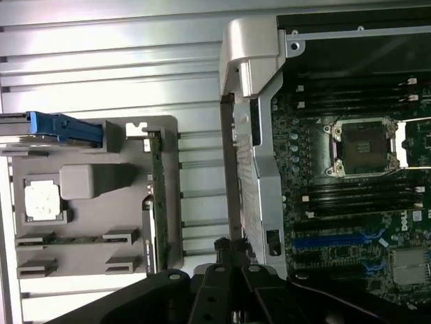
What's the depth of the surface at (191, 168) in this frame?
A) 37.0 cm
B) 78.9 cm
A
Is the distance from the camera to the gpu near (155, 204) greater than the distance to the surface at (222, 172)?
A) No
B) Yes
A
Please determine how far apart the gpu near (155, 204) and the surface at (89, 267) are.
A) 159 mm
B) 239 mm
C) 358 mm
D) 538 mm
A
